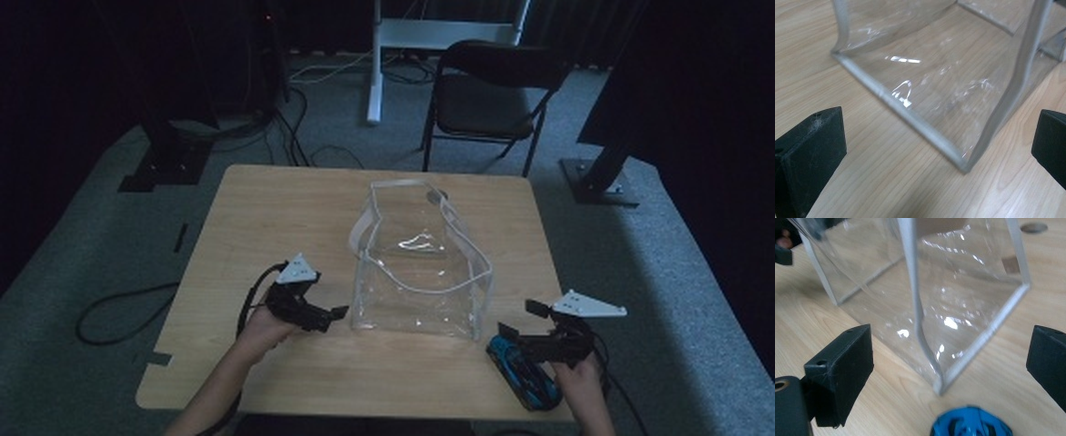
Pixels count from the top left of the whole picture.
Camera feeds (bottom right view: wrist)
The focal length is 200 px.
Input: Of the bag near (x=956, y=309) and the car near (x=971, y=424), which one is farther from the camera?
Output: The bag
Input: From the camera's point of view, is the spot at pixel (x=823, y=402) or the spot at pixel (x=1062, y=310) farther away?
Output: The spot at pixel (x=1062, y=310)
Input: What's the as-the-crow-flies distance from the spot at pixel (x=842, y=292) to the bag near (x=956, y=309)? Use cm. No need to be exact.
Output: 22 cm
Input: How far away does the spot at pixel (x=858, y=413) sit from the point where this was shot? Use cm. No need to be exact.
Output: 21 cm
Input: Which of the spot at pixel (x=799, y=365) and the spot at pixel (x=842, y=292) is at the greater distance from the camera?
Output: The spot at pixel (x=842, y=292)
